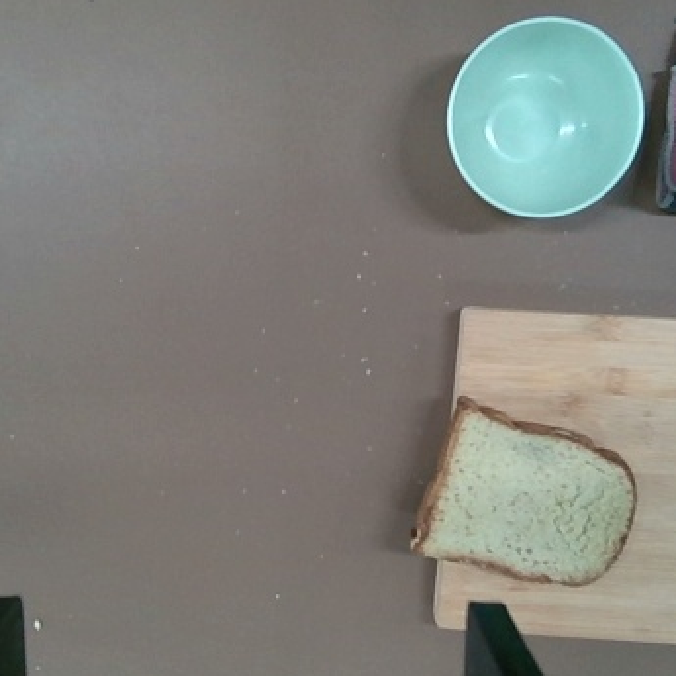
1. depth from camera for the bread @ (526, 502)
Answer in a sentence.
Its depth is about 20.7 inches.
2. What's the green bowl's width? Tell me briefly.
About 4.7 inches, judging by the image.
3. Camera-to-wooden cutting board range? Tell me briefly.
Roughly 20.8 inches from the viewpoint.
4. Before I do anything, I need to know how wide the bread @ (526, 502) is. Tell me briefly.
Best guess: 5.5 inches.
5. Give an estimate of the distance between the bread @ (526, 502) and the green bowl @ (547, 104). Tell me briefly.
10.6 inches
